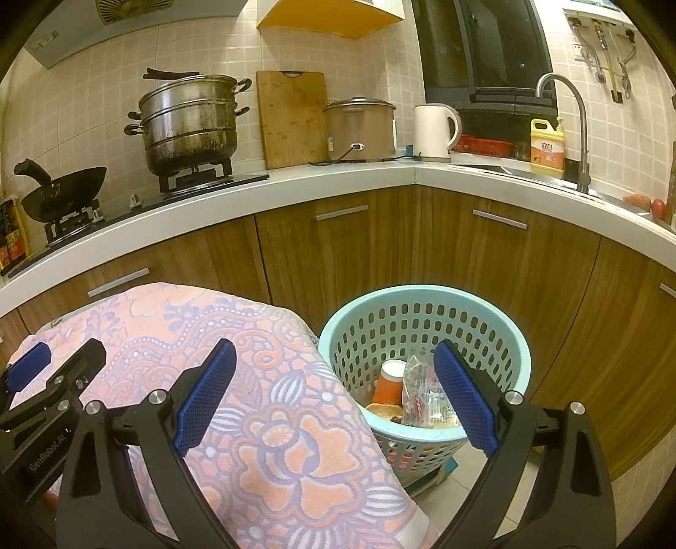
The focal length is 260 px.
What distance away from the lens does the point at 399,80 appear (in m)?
0.960

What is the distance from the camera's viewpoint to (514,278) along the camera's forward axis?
512 mm

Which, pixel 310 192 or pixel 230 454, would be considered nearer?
pixel 230 454

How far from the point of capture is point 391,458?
0.882 feet

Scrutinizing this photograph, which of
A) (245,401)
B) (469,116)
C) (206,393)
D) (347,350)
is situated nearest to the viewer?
(206,393)

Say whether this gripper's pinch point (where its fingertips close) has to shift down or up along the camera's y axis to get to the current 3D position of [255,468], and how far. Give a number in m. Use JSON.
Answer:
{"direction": "down", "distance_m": 0.090}

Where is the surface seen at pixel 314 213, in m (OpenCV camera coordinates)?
(-0.049, -0.132, 0.552)

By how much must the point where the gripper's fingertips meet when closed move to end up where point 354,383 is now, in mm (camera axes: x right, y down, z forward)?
(28, 143, 275)

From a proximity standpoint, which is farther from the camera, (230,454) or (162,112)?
(162,112)

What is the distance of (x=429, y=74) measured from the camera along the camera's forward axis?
1.041 meters

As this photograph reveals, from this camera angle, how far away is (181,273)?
42.9 centimetres

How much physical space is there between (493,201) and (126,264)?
0.763 m

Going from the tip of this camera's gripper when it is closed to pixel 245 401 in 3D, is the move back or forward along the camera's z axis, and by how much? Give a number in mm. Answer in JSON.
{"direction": "forward", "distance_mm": 48}

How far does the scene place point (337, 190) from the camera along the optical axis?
55.1cm

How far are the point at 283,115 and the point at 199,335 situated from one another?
98.4cm

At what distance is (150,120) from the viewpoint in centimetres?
44.8

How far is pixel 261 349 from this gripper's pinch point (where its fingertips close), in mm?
126

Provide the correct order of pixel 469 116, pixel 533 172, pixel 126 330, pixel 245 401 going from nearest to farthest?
1. pixel 245 401
2. pixel 126 330
3. pixel 533 172
4. pixel 469 116

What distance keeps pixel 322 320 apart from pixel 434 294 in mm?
351

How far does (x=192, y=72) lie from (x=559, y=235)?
40.29 inches

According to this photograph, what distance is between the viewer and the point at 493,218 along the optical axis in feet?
1.675

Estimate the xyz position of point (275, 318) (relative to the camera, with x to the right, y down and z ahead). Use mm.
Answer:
(-66, 47, 272)

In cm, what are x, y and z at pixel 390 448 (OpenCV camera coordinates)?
(6.2, 20.2, 24.9)

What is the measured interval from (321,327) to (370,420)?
0.483m

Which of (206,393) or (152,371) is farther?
(152,371)

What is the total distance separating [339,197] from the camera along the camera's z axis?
57.2cm

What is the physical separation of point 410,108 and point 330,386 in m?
1.299
